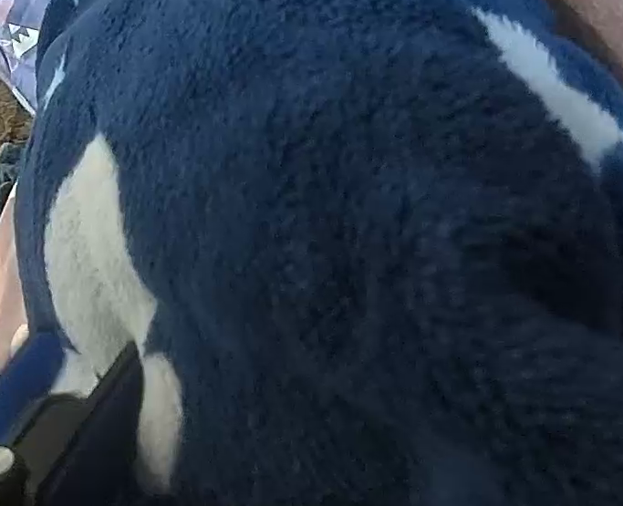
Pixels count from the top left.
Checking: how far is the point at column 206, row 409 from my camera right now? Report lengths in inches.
3.3 in.
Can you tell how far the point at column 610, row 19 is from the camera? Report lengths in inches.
3.2 in.
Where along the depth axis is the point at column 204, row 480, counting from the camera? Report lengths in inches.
3.3 in.
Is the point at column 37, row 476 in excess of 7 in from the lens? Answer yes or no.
No.
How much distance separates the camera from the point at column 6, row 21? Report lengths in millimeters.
1030 mm.
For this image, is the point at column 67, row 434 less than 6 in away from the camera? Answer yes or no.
Yes.
